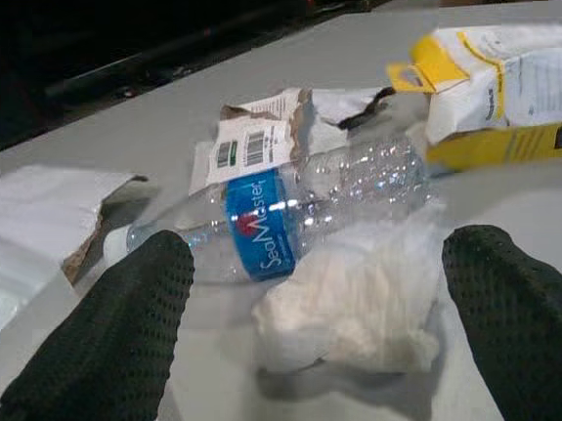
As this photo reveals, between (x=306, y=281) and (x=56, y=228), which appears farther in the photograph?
(x=56, y=228)

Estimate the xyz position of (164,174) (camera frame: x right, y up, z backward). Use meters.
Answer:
(-0.102, 0.031, -0.351)

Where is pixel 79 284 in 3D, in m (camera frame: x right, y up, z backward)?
(-0.116, -0.043, -0.228)

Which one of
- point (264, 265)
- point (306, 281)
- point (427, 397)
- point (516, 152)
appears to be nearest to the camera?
point (427, 397)

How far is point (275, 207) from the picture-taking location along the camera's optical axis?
18.4cm

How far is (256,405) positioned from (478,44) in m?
0.23

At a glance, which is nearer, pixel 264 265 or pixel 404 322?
pixel 404 322

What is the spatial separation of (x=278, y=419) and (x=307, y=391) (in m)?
0.01

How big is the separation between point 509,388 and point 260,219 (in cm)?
12.7

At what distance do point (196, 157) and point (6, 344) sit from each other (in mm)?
157

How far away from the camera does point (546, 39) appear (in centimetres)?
22.4

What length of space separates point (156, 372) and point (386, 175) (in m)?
0.15

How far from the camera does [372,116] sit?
35.0 centimetres

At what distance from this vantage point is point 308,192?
0.650 feet

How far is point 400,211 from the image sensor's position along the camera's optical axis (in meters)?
0.18

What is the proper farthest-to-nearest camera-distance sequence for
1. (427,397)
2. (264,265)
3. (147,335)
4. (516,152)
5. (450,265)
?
(516,152) > (264,265) > (427,397) > (450,265) > (147,335)

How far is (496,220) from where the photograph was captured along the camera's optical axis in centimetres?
20.1

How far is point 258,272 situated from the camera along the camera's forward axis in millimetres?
193

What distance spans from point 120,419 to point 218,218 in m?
0.14

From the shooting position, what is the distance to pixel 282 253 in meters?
0.19

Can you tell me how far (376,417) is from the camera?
132 millimetres

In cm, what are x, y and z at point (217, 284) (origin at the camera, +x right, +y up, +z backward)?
(-3.3, -4.0, -20.9)

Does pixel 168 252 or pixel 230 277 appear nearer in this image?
pixel 168 252
